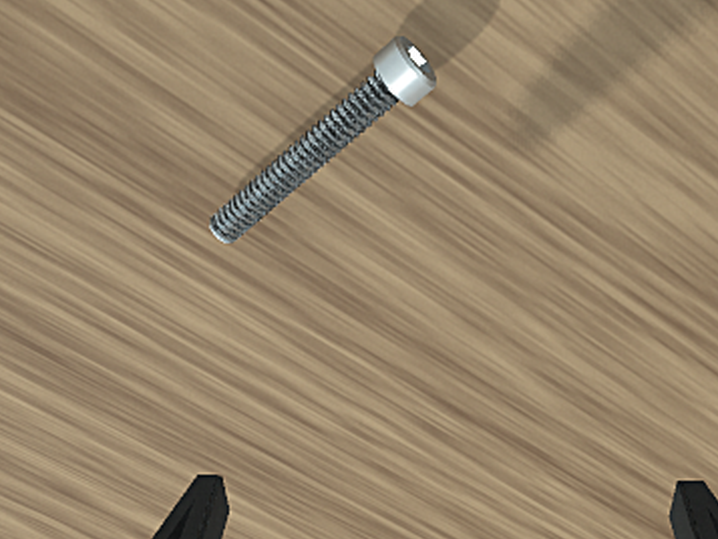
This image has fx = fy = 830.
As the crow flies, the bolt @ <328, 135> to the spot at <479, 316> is 1.8in.
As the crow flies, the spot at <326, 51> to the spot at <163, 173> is 1.4in.
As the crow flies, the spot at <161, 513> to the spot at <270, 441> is 1.5in.
